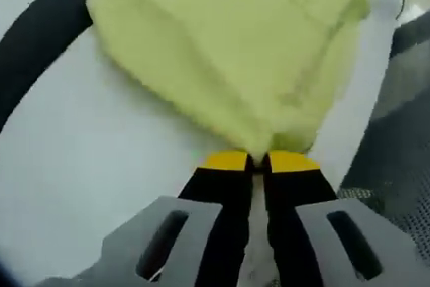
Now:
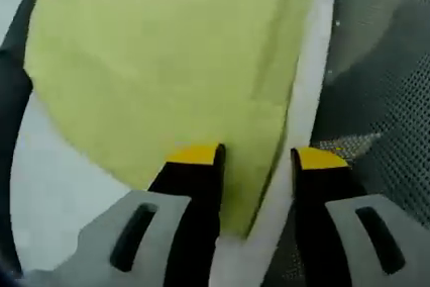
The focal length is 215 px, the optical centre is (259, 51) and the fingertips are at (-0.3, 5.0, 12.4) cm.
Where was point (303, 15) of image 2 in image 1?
[345, 55]
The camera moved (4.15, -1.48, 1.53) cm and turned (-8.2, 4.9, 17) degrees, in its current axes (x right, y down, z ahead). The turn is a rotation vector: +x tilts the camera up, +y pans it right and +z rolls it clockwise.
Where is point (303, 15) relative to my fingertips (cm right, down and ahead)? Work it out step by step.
Same point in image 1: (345, 55)
Lens distortion: too large to triangulate
Depth ~ 20.9 cm
Right of the camera ~ 4.4 cm
Down from the camera ~ -3.6 cm
Offset = (right, down, depth) - fingertips = (4.4, -3.6, 20.9) - (-0.3, 5.0, 12.4) = (4.7, -8.6, 8.5) cm
If I closed now, would that point be between the fingertips? no
